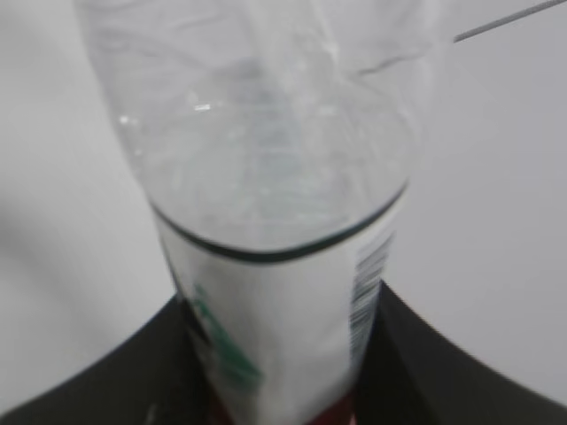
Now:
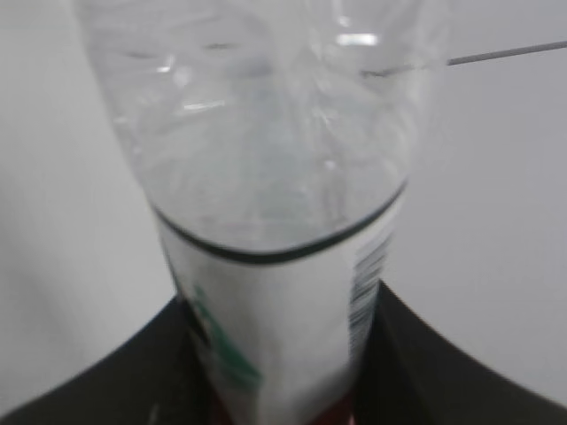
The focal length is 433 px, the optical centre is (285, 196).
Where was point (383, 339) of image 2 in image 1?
on the gripper
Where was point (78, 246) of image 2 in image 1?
[119, 289]
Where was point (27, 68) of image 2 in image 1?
[44, 137]
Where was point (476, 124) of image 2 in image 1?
[491, 93]
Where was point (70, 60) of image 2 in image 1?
[83, 120]
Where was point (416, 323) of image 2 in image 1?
on the gripper
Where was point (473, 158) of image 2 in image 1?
[495, 129]
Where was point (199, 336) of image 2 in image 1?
on the gripper
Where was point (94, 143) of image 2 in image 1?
[118, 191]
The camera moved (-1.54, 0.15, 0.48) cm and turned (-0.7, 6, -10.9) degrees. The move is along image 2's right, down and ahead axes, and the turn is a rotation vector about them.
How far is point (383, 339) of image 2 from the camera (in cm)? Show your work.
Match in image 1: it moves with the camera, so can't triangulate
Estimated depth ≈ 8.0 cm
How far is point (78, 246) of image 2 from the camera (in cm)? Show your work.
Match in image 1: (119, 289)
Lens distortion: small
Without the rotation = (119, 289) rotated by (0.7, -6, 10.9) degrees = (50, 249)
Disparity in x = 50 − 78 = -28 px
Pixels from centre = 50 − 285 = -235 px
Depth = (focal length × move right − pixels from centre × move ahead) / disparity = (433 × (-1.54) − (-235) × 0.48) / (-28) = (-666.82 − (-112.8)) / (-28) = -554.02 / (-28) = 19.8 cm
